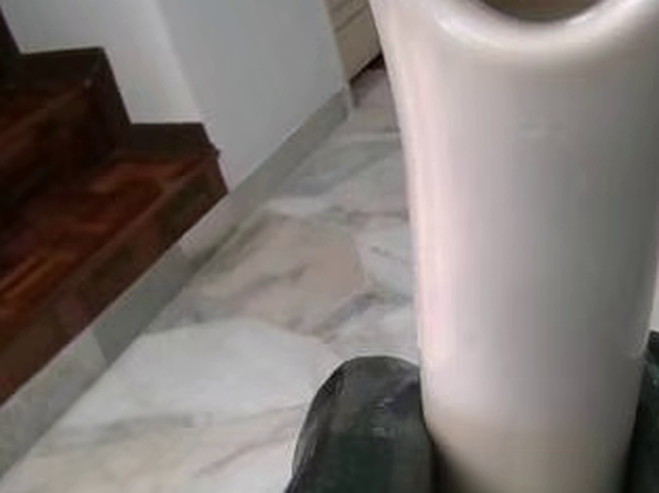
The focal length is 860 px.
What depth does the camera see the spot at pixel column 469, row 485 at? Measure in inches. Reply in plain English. Approximately 3.0in.
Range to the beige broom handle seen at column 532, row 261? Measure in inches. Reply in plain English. Looks like 2.5in.
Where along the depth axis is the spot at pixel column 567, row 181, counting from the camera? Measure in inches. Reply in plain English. Estimated at 2.4in.
